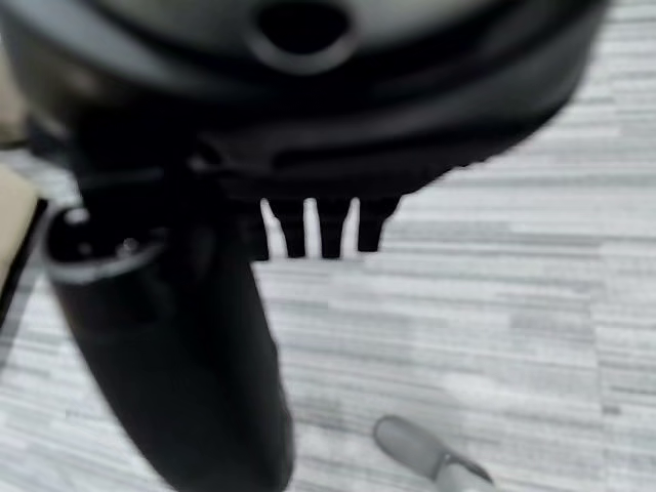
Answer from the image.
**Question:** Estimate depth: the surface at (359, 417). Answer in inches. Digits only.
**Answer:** 23.3

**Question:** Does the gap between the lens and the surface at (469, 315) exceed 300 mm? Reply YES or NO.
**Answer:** YES

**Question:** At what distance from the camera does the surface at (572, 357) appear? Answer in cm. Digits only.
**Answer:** 54.7

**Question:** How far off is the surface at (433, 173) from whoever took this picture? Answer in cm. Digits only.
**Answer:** 7.4

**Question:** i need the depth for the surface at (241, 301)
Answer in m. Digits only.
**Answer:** 0.085

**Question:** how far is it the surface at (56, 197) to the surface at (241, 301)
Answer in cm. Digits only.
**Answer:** 122.0

